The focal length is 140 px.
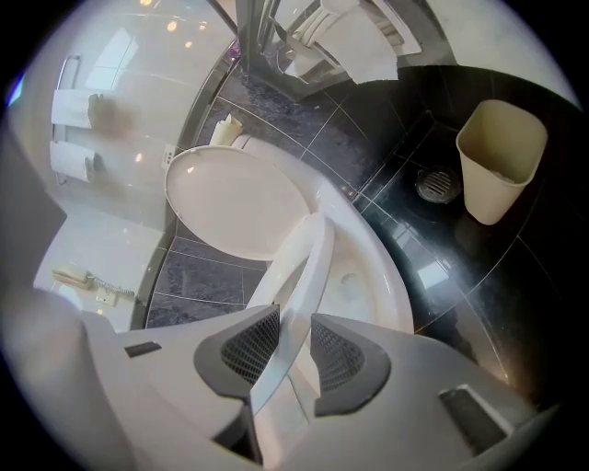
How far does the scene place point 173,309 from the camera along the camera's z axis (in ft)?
1.349

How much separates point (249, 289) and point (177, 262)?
39.3cm

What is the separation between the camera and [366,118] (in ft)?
1.498

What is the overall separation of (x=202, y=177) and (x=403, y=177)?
827 mm

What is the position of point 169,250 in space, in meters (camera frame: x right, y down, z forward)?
(-0.626, 0.049, 0.554)

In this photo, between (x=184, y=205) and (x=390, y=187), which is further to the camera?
(x=390, y=187)

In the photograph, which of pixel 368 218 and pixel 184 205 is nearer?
pixel 184 205

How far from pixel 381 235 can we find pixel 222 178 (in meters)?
0.675

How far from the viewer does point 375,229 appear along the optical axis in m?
0.629

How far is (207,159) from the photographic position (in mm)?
296

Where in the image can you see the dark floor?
(433, 230)

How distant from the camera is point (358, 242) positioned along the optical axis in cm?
27.1

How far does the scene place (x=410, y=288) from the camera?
1.442 feet

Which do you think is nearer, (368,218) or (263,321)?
(263,321)

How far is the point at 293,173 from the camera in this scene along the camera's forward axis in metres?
0.380

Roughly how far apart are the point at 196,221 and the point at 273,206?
0.880 feet

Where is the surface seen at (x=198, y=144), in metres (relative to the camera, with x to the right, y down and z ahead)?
(-0.364, -0.360, 0.397)

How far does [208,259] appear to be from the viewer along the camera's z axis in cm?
67.2
